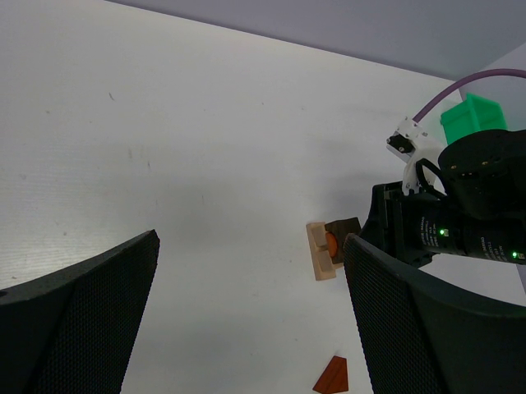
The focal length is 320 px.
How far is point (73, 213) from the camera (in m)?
0.386
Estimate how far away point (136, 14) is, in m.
0.499
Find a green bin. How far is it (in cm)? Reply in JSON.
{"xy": [477, 114], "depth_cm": 74.3}
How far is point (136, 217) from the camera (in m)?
0.415
